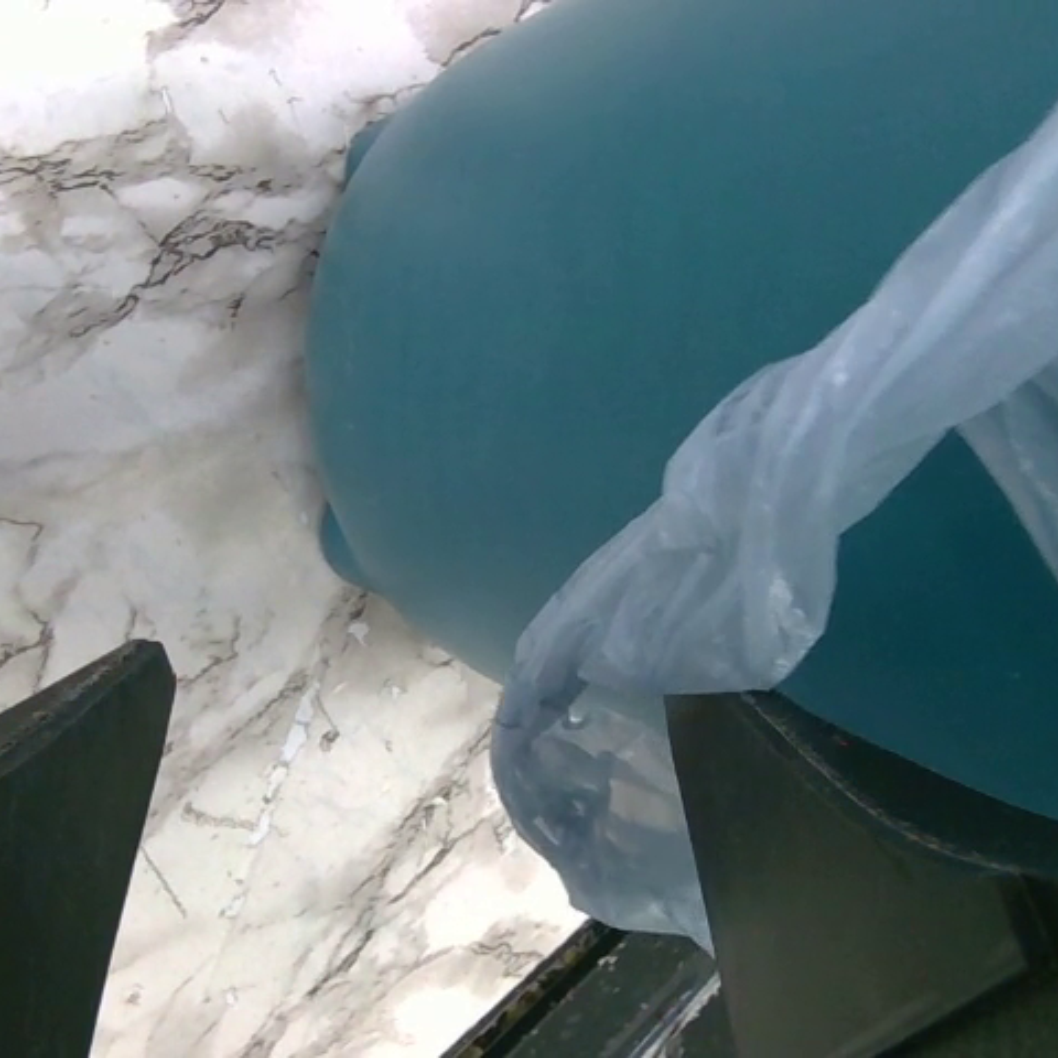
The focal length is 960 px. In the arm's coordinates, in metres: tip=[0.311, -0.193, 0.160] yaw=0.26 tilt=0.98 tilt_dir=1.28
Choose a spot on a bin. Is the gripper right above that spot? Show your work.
Bin: pixel (576, 331)
Spot straight below the gripper: (103, 573)
Error right in the image ≈ 0.030 m
Error up in the image ≈ 0.052 m
Image right, in the arm's axes = (cos(yaw), sin(yaw)) = (cos(0.26), sin(0.26)) = (0.966, 0.257)
Image up, in the arm's axes = (-sin(yaw), cos(yaw)) = (-0.257, 0.966)
Move = error right × image right + error up × image up = 0.030 × (0.966, 0.257) + 0.052 × (-0.257, 0.966) = (0.016, 0.058) m
Goal = tip + move = (0.311, -0.193) + (0.016, 0.058) = (0.327, -0.135) m
Length of the move = √(0.016² + 0.058²) = 0.060 m
Lined up (within 0.02 m)? 0.060 ≥ 0.02, so no
